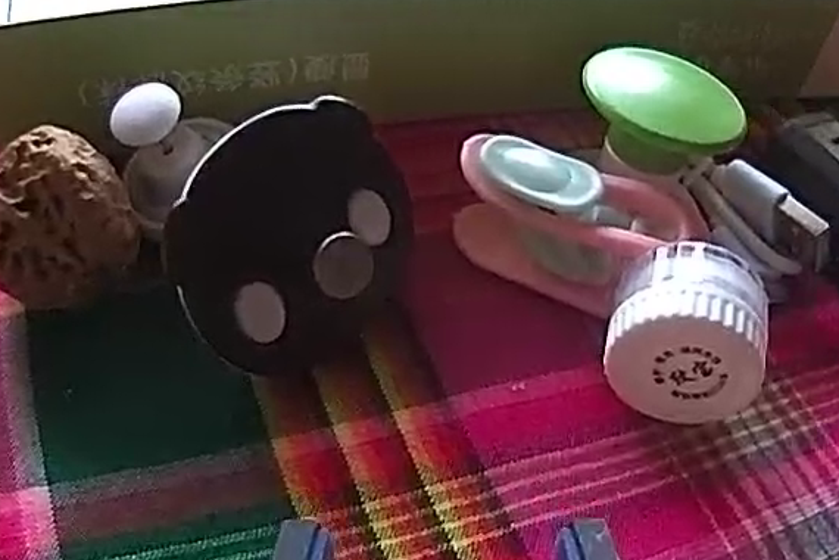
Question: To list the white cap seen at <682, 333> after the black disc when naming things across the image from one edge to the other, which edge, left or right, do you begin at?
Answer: Left.

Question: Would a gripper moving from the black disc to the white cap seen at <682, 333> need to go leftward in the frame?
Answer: No.

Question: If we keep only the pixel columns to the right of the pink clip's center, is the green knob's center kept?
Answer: Yes.

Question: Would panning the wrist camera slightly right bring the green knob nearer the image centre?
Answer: Yes.

